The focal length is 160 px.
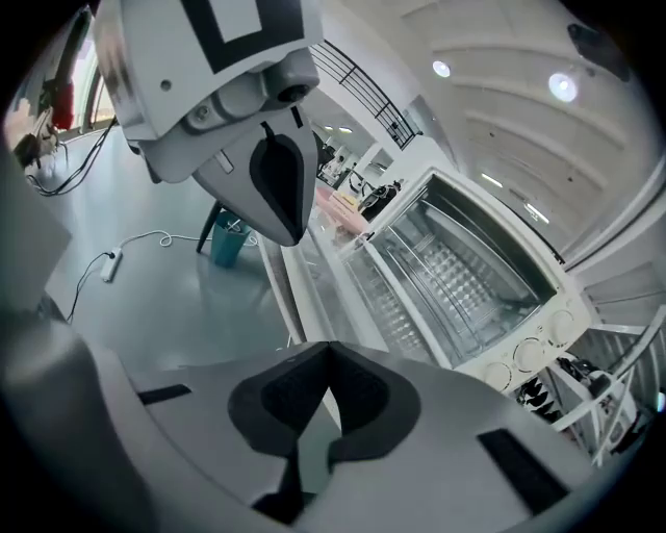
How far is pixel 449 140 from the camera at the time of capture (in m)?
4.104

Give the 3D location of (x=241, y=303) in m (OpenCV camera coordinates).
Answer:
(-0.517, 0.231, 0.826)

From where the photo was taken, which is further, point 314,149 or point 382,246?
point 382,246

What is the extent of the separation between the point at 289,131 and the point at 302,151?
18mm

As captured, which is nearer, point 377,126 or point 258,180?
point 258,180

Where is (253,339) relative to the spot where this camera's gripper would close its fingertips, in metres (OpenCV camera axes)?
(-0.401, 0.347, 0.623)

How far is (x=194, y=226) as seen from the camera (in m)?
0.919

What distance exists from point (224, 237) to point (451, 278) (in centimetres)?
104.1

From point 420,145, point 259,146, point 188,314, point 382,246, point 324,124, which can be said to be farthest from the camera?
point 324,124

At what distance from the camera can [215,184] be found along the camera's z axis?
0.064 metres

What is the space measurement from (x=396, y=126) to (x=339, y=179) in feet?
8.454

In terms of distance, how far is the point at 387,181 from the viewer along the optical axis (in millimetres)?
4335

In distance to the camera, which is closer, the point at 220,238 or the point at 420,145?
the point at 220,238

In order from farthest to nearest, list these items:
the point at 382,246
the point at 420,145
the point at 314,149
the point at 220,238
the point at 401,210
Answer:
the point at 420,145
the point at 220,238
the point at 382,246
the point at 401,210
the point at 314,149

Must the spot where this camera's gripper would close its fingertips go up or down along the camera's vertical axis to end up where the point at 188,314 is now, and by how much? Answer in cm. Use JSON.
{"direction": "down", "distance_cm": 20.4}

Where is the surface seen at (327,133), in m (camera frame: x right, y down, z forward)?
(-0.139, -4.616, 4.648)

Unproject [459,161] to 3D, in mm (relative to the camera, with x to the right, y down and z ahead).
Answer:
(5173, -4113, 4621)

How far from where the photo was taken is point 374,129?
3.813m

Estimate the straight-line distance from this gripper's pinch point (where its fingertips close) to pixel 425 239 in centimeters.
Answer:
48.8

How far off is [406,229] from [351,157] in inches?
241.23

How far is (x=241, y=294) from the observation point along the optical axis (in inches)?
34.00

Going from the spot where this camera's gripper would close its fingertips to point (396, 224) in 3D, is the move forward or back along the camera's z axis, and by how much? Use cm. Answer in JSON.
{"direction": "forward", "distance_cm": 24.9}

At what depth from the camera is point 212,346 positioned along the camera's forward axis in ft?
1.949

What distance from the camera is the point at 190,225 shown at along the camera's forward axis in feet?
2.974

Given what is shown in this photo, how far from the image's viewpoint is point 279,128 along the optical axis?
8.1 cm

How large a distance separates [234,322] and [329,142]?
245.99 inches

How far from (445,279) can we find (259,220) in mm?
513
